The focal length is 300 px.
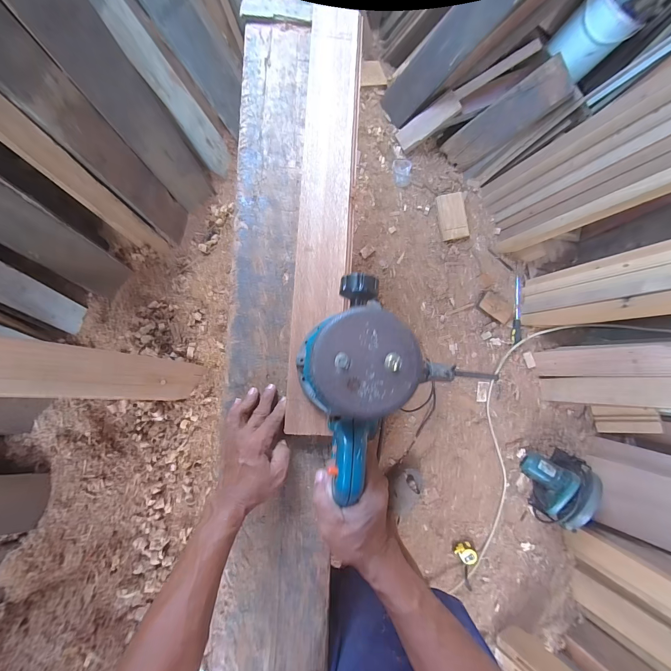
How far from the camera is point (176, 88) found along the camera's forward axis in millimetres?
799

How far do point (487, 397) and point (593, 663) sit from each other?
945 millimetres

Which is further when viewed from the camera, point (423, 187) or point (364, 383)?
point (423, 187)

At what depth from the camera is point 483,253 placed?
1.188 meters

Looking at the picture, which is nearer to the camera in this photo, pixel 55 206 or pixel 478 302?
pixel 55 206

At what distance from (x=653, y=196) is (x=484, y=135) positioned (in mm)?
528

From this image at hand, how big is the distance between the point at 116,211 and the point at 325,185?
616mm

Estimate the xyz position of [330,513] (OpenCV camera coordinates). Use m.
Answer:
(-0.006, 0.197, 0.336)

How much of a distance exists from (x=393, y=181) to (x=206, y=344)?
2.933ft

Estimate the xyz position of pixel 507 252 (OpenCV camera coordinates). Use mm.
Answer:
(666, -322, 1178)

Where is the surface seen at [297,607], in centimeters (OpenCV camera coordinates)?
(-5.7, 40.9, 45.9)

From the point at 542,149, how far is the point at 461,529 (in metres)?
1.328

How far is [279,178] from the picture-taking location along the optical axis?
537mm

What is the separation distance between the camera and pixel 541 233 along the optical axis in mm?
1071

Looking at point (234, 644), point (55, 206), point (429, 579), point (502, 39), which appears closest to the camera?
point (234, 644)

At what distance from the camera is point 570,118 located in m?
1.000

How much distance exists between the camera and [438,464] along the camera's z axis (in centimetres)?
112.2

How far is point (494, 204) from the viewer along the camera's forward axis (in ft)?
3.823

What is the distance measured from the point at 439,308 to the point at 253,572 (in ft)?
3.235

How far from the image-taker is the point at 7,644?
2.042 ft

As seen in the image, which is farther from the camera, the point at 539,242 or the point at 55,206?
the point at 539,242

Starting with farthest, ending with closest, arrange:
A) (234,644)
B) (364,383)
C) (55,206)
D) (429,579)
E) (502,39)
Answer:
(429,579) > (502,39) > (55,206) > (234,644) > (364,383)

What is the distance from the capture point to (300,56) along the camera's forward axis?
0.560 m
